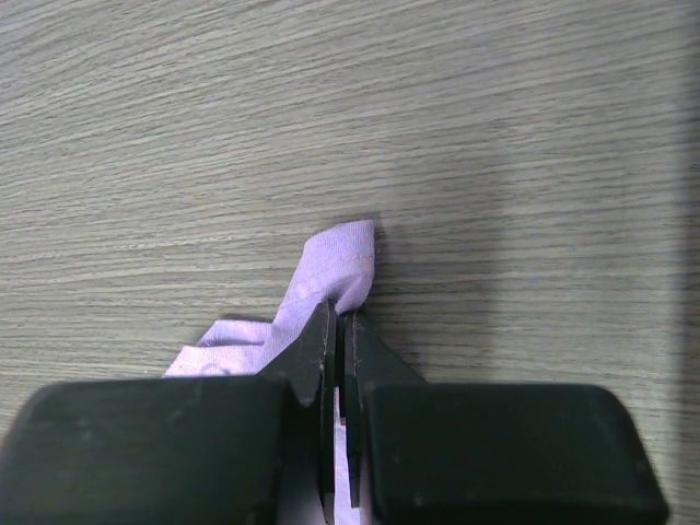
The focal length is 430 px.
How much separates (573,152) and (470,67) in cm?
3.9

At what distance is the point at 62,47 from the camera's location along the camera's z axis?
185 millimetres

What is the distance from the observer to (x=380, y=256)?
0.476 ft

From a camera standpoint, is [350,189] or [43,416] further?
[350,189]

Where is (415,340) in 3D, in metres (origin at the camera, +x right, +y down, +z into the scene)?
(0.021, 0.027, 0.144)

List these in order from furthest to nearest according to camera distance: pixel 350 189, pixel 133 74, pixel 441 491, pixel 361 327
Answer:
pixel 133 74 > pixel 350 189 > pixel 361 327 > pixel 441 491

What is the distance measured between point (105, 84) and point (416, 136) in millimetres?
136

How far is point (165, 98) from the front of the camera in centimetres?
16.8

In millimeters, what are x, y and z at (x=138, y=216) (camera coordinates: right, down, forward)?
(-91, -20, 181)

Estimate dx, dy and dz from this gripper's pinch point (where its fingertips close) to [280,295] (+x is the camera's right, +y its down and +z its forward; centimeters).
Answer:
(-2.4, -0.5, 1.1)

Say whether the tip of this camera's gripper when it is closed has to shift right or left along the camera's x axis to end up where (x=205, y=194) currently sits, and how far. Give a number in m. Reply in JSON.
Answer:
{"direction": "left", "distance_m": 0.055}

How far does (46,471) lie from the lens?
30mm

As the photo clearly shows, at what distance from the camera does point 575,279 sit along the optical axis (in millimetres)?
125

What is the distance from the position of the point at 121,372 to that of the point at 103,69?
0.133 m

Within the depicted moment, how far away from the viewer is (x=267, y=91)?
0.500ft

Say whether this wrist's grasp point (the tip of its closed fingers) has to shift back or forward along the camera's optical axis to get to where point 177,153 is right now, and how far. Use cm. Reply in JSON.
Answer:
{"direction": "forward", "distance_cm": 2.0}

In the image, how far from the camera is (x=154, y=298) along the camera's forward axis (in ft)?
0.602

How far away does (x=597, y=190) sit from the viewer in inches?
4.72

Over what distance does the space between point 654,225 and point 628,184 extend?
0.013m

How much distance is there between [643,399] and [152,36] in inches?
8.35

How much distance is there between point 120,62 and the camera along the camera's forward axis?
17.5 centimetres

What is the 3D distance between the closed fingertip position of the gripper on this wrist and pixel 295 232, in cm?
3.4

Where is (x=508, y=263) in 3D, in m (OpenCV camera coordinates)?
(0.048, 0.000, 0.131)

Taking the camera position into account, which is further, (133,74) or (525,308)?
(133,74)

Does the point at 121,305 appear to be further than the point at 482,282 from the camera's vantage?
Yes

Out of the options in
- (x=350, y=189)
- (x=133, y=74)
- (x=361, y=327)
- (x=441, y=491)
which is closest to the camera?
(x=441, y=491)

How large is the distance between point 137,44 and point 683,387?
223mm
